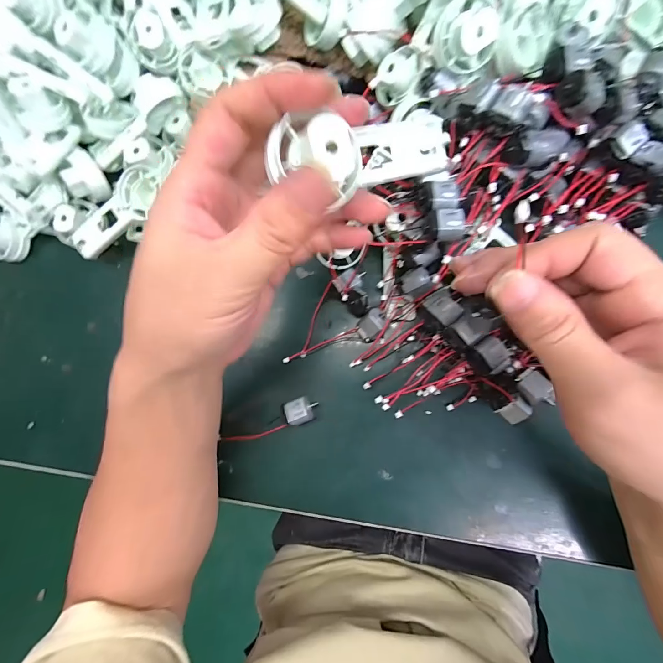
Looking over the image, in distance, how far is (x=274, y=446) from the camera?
0.285 metres

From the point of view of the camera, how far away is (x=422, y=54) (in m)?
0.243

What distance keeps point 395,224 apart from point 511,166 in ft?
0.256

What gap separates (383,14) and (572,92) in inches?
5.37

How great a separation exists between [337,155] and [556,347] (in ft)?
0.377

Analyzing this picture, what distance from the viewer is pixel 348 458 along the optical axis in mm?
280

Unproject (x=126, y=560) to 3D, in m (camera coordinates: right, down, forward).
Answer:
(-0.130, 0.145, 0.216)

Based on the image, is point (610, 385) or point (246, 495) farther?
point (246, 495)

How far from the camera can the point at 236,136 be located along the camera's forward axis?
135 mm

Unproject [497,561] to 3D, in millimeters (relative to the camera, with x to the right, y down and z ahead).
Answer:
(188, 260, 387)

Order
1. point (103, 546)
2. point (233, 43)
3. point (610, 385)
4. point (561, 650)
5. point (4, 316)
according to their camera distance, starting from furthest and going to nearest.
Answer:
point (561, 650)
point (4, 316)
point (233, 43)
point (103, 546)
point (610, 385)

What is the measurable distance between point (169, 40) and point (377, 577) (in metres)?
0.522

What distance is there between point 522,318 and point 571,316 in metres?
0.017

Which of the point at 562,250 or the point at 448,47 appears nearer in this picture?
the point at 562,250

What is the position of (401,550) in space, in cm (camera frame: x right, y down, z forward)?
(7.6, 23.7, 37.0)

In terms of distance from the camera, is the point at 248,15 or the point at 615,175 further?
the point at 248,15

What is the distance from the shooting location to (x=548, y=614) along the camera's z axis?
417 millimetres

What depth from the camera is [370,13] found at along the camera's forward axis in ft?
0.775

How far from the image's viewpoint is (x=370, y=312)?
25.9cm

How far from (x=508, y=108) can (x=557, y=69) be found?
39 millimetres

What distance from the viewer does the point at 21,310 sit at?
1.055 feet

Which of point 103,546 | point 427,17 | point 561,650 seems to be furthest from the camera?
point 561,650

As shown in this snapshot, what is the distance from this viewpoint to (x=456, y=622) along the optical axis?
32.3 centimetres
